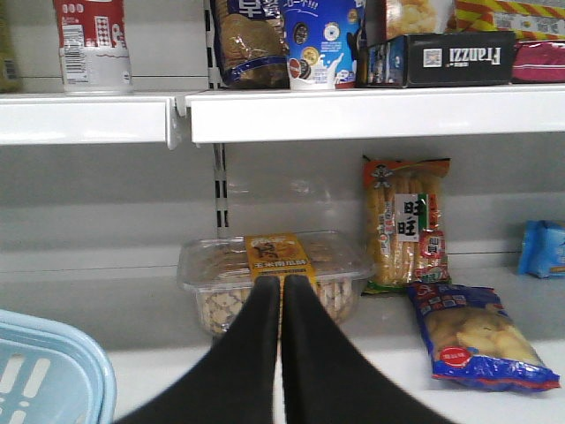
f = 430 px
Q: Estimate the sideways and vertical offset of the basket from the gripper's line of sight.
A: left by 150 millimeters, then down by 150 millimeters
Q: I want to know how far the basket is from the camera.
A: 294 millimeters
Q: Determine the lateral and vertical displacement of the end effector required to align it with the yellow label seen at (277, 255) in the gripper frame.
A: left by 2 millimeters, then down by 192 millimeters
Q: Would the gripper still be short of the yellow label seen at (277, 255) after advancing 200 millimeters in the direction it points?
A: yes
